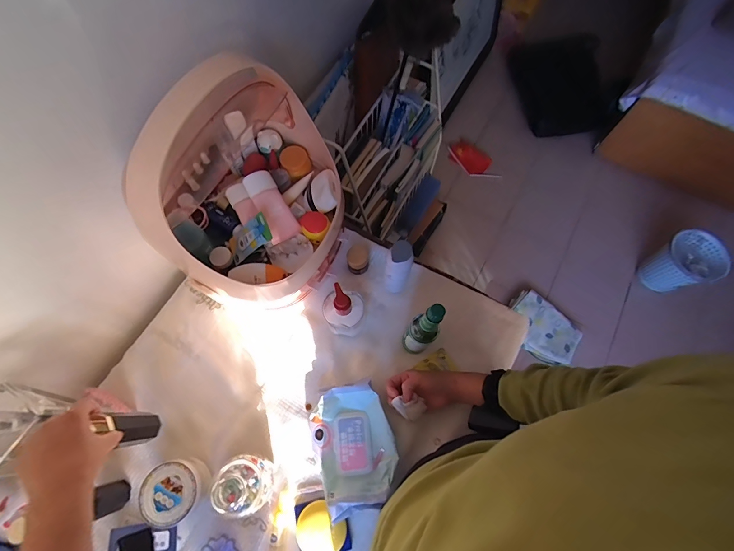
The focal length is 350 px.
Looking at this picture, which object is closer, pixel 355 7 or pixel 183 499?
pixel 183 499

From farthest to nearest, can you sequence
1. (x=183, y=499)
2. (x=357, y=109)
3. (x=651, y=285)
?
1. (x=651, y=285)
2. (x=357, y=109)
3. (x=183, y=499)

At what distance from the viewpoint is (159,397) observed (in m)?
0.648

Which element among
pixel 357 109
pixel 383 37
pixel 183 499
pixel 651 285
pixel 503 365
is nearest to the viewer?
pixel 183 499

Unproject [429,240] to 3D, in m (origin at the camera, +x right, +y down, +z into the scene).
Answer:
(0.276, -0.153, 1.531)

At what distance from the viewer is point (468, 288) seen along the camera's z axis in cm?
70.5

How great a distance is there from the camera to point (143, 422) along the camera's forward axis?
55.0 cm

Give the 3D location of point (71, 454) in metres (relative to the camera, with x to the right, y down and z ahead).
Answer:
(-0.312, 0.188, 0.368)

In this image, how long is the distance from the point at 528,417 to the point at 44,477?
568 millimetres

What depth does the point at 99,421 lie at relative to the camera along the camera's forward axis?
0.458 metres

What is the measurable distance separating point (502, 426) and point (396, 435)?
18.4 centimetres

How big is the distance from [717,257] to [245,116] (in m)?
1.794

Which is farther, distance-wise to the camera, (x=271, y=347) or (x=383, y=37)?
(x=383, y=37)

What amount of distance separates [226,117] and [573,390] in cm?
62.6

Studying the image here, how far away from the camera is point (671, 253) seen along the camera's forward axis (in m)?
1.412

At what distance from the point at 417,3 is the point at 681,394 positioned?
2.704ft

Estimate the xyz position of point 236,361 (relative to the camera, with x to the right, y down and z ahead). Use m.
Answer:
(-0.247, 0.161, 0.659)

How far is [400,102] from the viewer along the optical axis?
945 mm

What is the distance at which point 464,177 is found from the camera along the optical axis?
1739 millimetres

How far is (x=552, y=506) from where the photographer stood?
0.734 ft

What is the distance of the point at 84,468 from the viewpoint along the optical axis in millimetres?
363

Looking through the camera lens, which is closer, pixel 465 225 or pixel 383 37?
pixel 383 37

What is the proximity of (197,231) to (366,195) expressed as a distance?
1.936 ft
